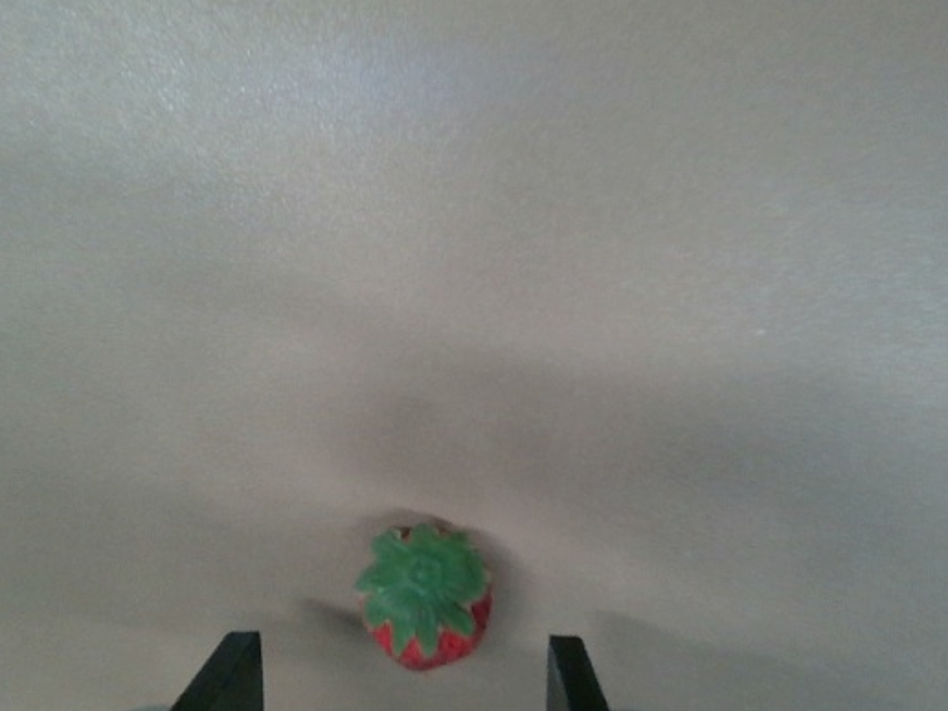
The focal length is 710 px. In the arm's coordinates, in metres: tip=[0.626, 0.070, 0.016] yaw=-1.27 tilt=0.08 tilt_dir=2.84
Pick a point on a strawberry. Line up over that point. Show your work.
Strawberry: pixel (425, 588)
Where the gripper would land: (409, 667)
Gap right in the image ~ 0.005 m
Gap up in the image ~ 0.022 m
Image right, in the arm's axes = (cos(yaw), sin(yaw)) = (cos(-1.27), sin(-1.27)) = (0.296, -0.955)
Image up, in the arm's axes = (-sin(yaw), cos(yaw)) = (0.955, 0.296)
Move = gap right * image right + gap up * image up = 0.005 * (0.296, -0.955) + 0.022 * (0.955, 0.296) = (0.022, 0.002) m
Goal = tip + move = (0.626, 0.070) + (0.022, 0.002) = (0.648, 0.072) m
Length of the move = sqrt(0.022**2 + 0.002**2) = 0.022 m
Lined up to begin with (within 0.02 m)? 0.022 >= 0.02, so no
